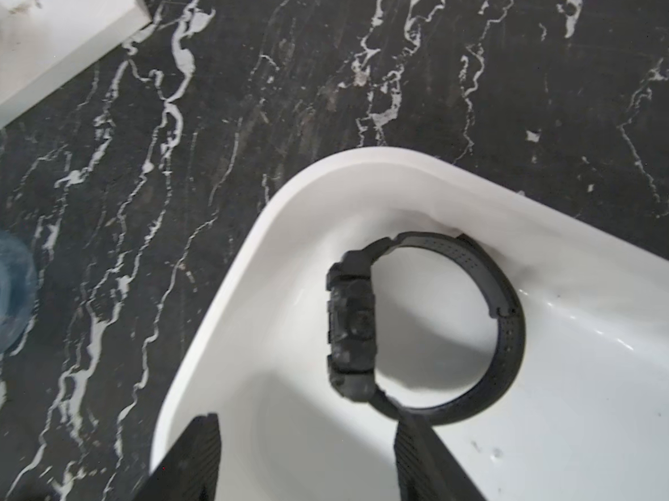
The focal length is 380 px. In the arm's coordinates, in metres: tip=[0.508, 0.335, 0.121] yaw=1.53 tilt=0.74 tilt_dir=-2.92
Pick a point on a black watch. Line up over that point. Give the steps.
Black watch: pixel (353, 348)
Where the gripper would land: (343, 396)
Error right in the image ≈ 0.004 m
Error up in the image ≈ 0.016 m
Image right, in the arm's axes = (cos(yaw), sin(yaw)) = (cos(1.53), sin(1.53)) = (0.041, 0.999)
Image up, in the arm's axes = (-sin(yaw), cos(yaw)) = (-0.999, 0.041)
Move = error right * image right + error up * image up = 0.004 * (0.041, 0.999) + 0.016 * (-0.999, 0.041) = (-0.016, 0.005) m
Goal = tip + move = (0.508, 0.335) + (-0.016, 0.005) = (0.492, 0.340) m
Distance to move = sqrt((-0.016)^2 + 0.005^2) = 0.017 m
Already lined up (within 0.02 m)? 0.017 < 0.02, so yes
